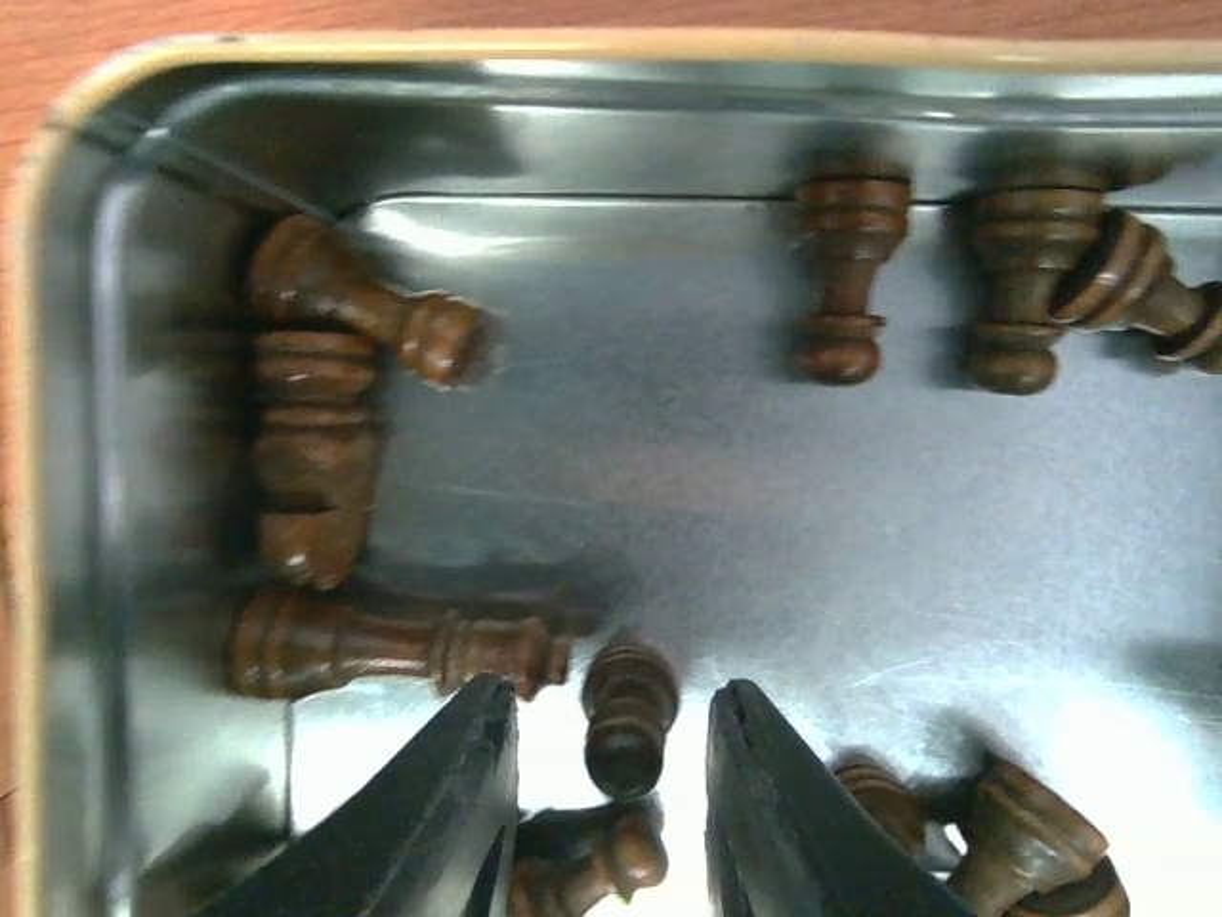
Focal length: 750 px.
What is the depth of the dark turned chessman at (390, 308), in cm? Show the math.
True size ≈ 3.3 cm
Opposite edges: (255, 254), (483, 346)
Size in pixels = √((483 − 255)² + (346 − 254)²) = 246 px
Distance from the camera = focal length × true size / size in pixels = 750 × 3.3 / 246 = 10.1 cm
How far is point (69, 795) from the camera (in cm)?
7.8
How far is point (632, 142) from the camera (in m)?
0.09
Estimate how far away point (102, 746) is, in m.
0.08
